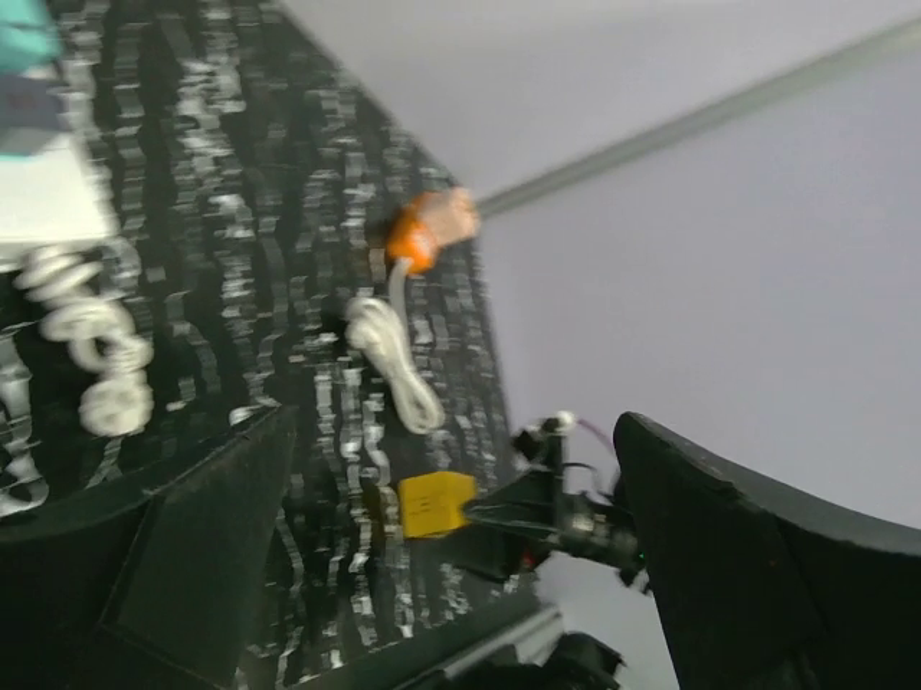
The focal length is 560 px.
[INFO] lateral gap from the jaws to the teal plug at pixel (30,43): left: 23 cm
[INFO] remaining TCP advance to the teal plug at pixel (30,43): 23 cm
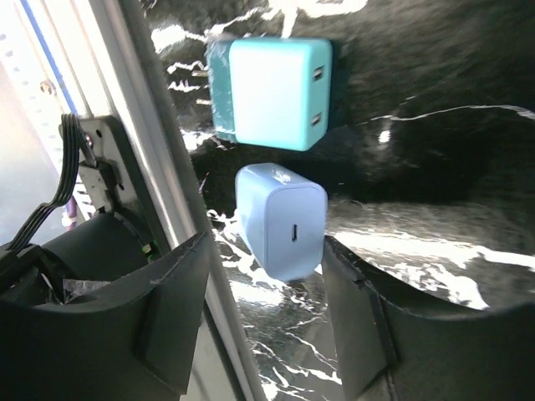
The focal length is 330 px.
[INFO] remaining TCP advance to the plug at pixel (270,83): 3 cm
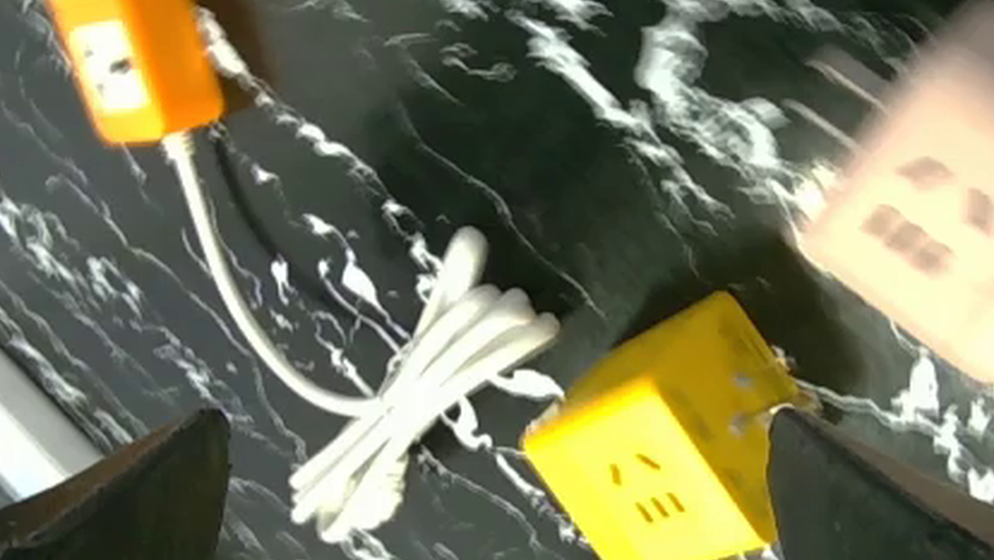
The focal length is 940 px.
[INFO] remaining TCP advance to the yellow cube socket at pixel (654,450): 6 cm
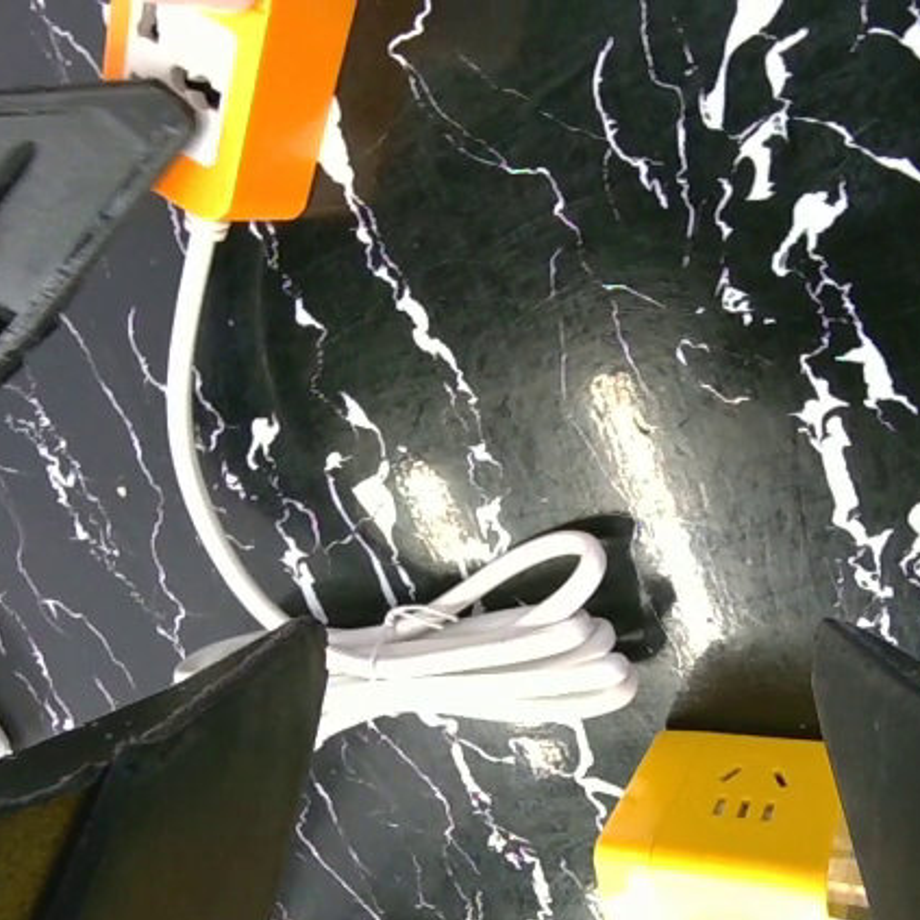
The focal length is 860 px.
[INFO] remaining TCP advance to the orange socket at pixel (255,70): 14 cm
